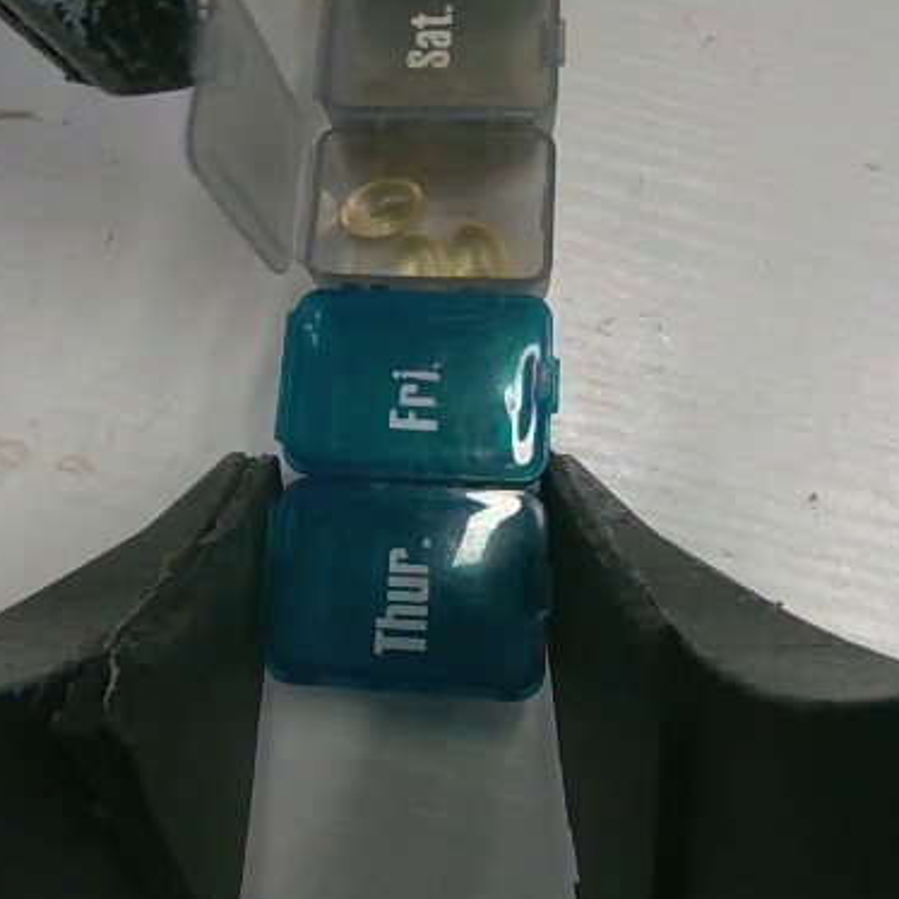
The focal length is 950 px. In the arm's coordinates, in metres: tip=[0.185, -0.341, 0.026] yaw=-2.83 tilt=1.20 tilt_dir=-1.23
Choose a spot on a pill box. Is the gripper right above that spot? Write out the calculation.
Pill box: at (400, 585)
Where the gripper would land: (410, 479)
Gap right in the picture ≈ 0.000 m
Gap up in the picture ≈ -0.018 m
Picture right, in the arm's axes = (cos(yaw), sin(yaw)) = (cos(-2.83), sin(-2.83)) = (-0.952, -0.307)
Picture up, in the arm's axes = (-sin(yaw), cos(yaw)) = (0.307, -0.952)
Move = gap right × picture right + gap up × picture up = 0.000 × (-0.952, -0.307) + (-0.018) × (0.307, -0.952) = (-0.006, 0.017) m
Target = tip + move = (0.185, -0.341) + (-0.006, 0.017) = (0.179, -0.324) m
Length of the move = √((-0.006)² + 0.017²) = 0.018 m
Lined up (within 0.02 m)? 0.018 < 0.02, so yes
